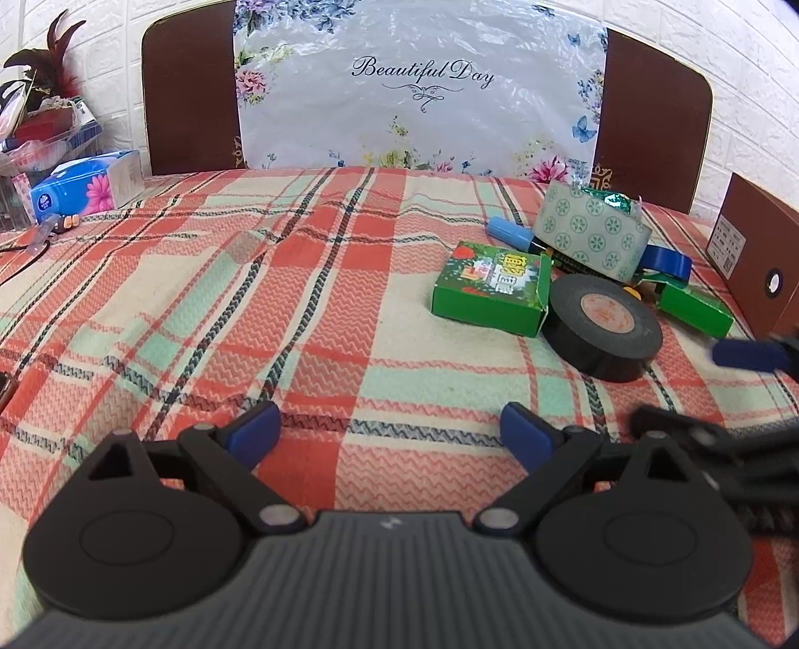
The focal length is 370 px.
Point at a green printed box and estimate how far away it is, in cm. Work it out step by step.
Location: (492, 287)
Opposite edges: (437, 278), (548, 298)
Span in pixels = sqrt((548 - 437)^2 + (298 - 278)^2) = 113 px
Real span: about 6.2 cm
Depth = focal length * real span / span in pixels = 370 * 6.2 / 113 = 20.3 cm
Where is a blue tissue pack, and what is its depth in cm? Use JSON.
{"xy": [87, 185], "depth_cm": 29.7}
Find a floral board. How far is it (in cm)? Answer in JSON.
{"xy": [445, 86], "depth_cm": 38.2}
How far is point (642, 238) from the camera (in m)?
0.209
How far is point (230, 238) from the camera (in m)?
0.252
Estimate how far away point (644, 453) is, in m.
0.072
